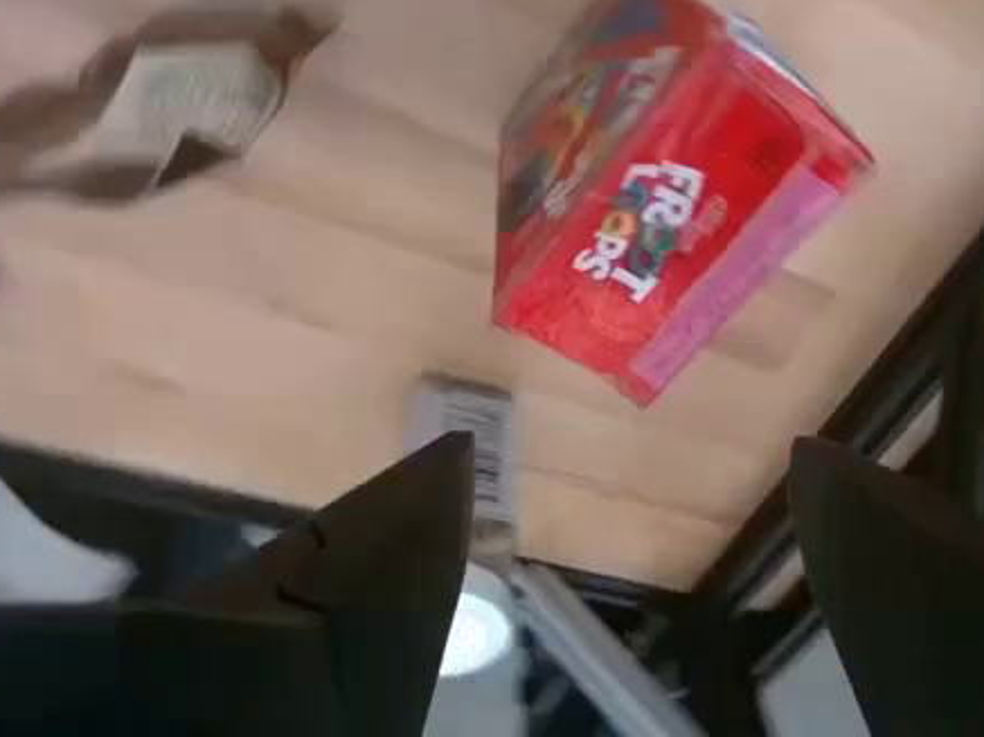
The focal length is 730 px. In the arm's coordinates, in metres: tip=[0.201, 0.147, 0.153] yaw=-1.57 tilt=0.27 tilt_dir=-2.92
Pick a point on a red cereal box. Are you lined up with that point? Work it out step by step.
Red cereal box: at (665, 174)
Going straight down, the gripper lands at: (617, 293)
Error right in the picture ≈ 0.008 m
Error up in the picture ≈ 0.024 m
Picture right, in the arm's axes = (cos(yaw), sin(yaw)) = (cos(-1.57), sin(-1.57)) = (0.001, -1.000)
Picture up, in the arm's axes = (-sin(yaw), cos(yaw)) = (1.000, 0.001)
Move = error right * picture right + error up * picture up = 0.008 * (0.001, -1.000) + 0.024 * (1.000, 0.001) = (0.024, -0.008) m
Target = tip + move = (0.201, 0.147) + (0.024, -0.008) = (0.225, 0.139) m
Length of the move = sqrt(0.024^2 + (-0.008)^2) = 0.025 m
Lined up (within 0.02 m)? 0.025 >= 0.02, so no
